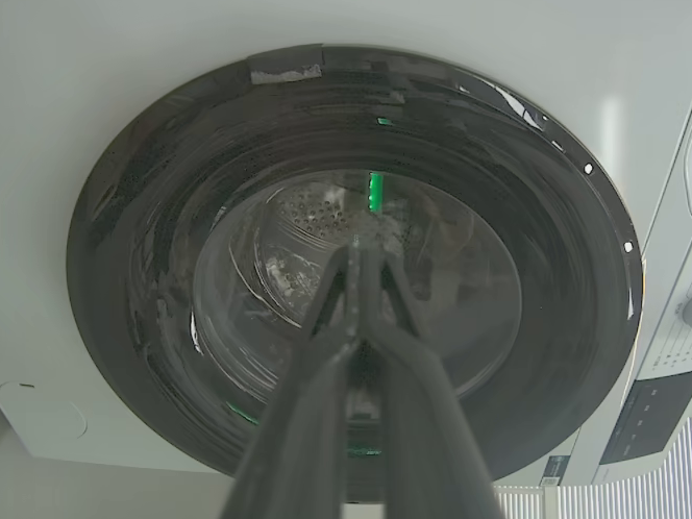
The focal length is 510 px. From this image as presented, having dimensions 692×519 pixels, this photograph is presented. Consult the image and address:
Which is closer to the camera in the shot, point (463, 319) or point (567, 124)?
point (567, 124)

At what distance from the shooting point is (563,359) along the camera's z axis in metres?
0.47

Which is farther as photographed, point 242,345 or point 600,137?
point 242,345

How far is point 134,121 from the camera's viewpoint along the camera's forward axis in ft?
1.20

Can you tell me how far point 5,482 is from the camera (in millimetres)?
721

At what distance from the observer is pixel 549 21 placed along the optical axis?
1.056 ft

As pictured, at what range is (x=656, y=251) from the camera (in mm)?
440

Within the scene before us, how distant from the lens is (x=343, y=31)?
13.35 inches

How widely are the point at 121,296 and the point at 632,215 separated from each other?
1.461ft

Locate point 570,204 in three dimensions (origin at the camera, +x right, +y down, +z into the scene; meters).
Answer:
(0.171, -0.042, 0.380)

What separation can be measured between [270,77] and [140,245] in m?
0.19

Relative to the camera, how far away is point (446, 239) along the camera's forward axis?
45.4cm

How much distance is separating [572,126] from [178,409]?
1.498 feet

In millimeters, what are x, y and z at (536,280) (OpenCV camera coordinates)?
(163, 18, 434)

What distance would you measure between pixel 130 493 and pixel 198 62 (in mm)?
954

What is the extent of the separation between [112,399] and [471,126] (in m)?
0.53

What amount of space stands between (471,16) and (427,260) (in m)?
0.22

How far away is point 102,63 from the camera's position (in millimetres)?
376

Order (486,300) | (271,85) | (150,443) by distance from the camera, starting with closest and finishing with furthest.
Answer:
(271,85) < (486,300) < (150,443)

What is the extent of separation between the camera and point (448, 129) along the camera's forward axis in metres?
0.35

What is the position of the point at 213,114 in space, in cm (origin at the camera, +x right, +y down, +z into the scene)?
(-9.3, -10.2, 35.8)

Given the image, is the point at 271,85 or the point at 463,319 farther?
the point at 463,319

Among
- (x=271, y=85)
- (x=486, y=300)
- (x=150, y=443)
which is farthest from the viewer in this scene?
(x=150, y=443)
